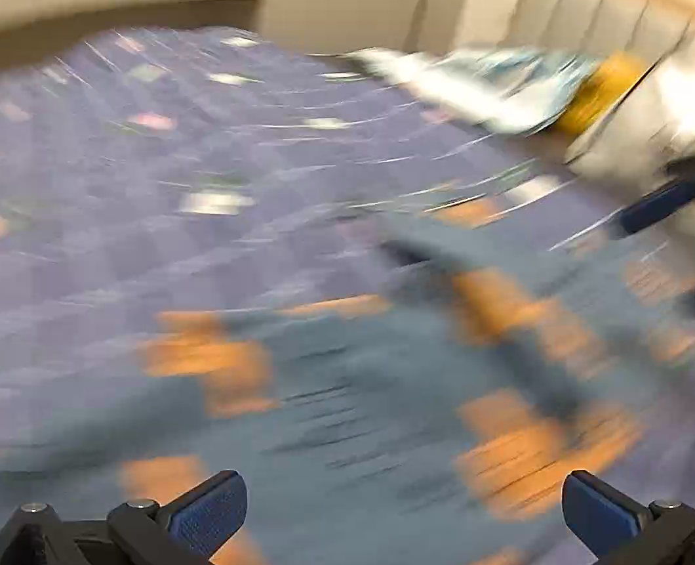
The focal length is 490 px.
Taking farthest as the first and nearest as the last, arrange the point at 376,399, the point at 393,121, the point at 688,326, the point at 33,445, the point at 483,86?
the point at 483,86, the point at 393,121, the point at 688,326, the point at 376,399, the point at 33,445

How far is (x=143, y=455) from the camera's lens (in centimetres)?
20.1

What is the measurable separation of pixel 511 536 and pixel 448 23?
237.1cm

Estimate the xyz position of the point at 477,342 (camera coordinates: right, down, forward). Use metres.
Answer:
(0.080, 0.036, 0.293)

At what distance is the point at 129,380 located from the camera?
0.241 m

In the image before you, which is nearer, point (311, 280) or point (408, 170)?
point (311, 280)

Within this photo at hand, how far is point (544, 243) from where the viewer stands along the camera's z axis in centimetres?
44.3

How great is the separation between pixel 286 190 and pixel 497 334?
0.234m

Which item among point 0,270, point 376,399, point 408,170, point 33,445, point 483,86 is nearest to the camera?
point 33,445

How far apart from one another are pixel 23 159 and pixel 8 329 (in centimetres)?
31.4

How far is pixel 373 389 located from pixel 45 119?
0.638 meters

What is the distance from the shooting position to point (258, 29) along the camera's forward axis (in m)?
1.639

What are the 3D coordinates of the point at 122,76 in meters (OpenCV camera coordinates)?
(-0.405, -0.378, 0.757)

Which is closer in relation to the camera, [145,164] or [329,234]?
[329,234]

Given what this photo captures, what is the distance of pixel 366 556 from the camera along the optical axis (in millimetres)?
179

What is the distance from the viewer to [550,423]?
252 millimetres

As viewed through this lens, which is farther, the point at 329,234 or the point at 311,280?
the point at 329,234

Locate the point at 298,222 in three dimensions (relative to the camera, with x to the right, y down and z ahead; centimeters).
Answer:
(-4.0, -4.9, 39.5)

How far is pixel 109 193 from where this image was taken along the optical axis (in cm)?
41.8

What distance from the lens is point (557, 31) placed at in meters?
1.484

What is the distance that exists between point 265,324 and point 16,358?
158 millimetres

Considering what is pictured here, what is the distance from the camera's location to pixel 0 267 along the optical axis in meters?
0.304

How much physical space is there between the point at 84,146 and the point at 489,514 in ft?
1.827
